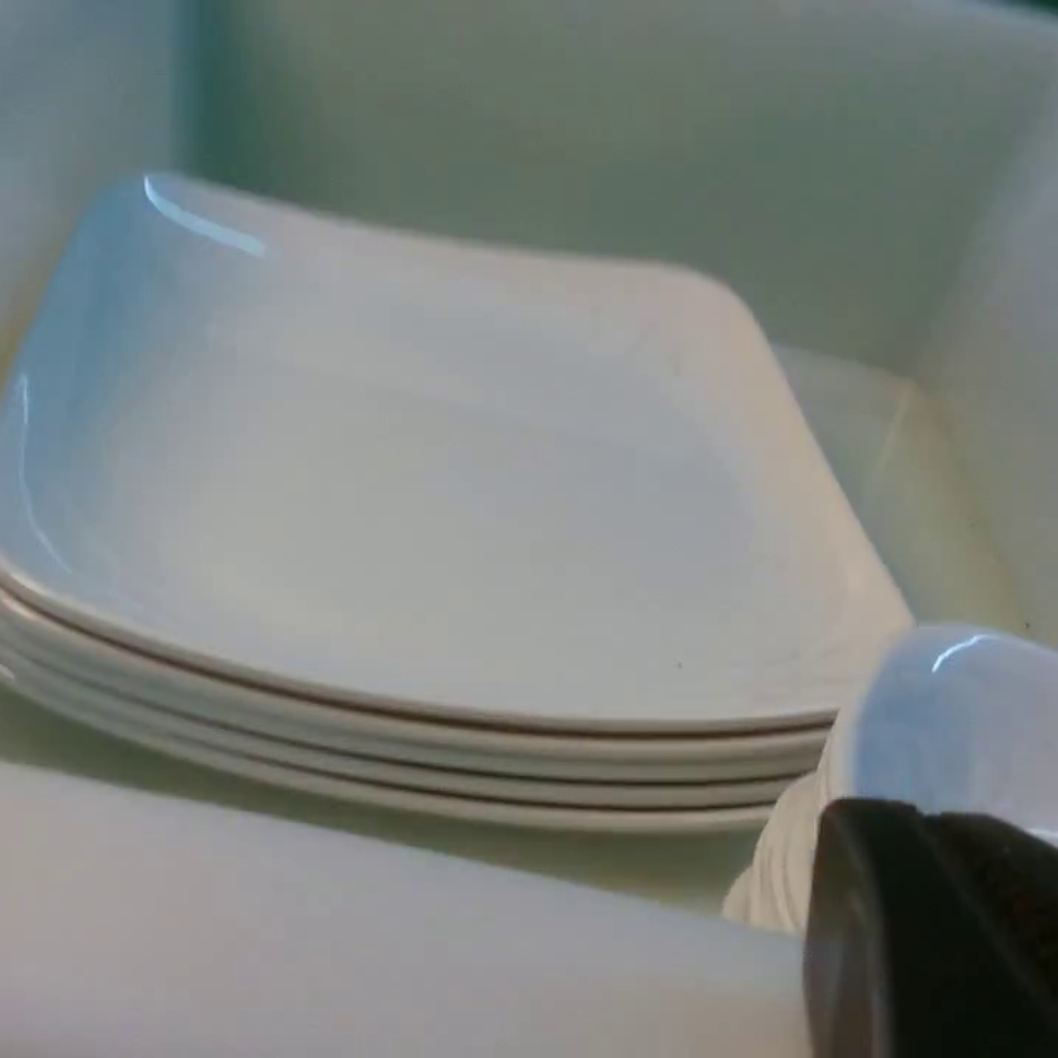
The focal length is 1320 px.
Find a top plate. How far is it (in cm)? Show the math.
Location: (401, 472)
Edge pixels: (4, 393), (873, 551)
Apparent size = sqrt((873 - 4)^2 + (551 - 393)^2) = 883 px
Actual size ≈ 24.0 cm
Distance = focal length * actual size / apparent size = 1320 * 24.0 / 883 = 35.9 cm
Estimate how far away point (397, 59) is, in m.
0.520
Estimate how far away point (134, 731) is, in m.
0.290
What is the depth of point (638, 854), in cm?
31.4
